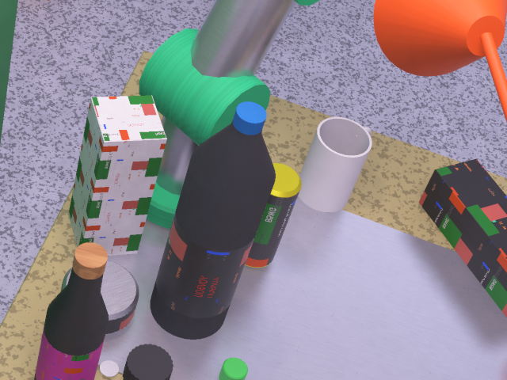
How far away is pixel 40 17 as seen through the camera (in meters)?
2.923

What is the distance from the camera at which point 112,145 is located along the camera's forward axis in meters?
1.256

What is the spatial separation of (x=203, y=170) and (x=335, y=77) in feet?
6.209

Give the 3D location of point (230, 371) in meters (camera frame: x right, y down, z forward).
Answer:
(-0.025, 0.196, 1.298)

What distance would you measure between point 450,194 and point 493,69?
1.413 feet

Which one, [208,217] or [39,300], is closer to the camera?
[208,217]

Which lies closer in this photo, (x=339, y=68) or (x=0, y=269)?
(x=0, y=269)

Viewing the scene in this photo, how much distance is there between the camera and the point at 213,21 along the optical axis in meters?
1.312

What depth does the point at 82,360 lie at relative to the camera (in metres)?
1.164

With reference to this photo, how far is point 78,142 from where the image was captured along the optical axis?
2.665 m

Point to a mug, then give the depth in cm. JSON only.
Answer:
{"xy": [332, 168], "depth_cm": 147.4}

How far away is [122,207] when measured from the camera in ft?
4.384

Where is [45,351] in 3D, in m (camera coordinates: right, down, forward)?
(-0.203, 0.158, 1.171)

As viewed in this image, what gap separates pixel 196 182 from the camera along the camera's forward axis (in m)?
1.188

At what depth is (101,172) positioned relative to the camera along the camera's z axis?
1.283 meters

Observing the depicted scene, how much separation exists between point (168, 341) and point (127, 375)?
0.080 m

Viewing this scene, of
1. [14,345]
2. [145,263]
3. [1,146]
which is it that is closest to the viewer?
[14,345]

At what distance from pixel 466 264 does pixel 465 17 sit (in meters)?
0.481
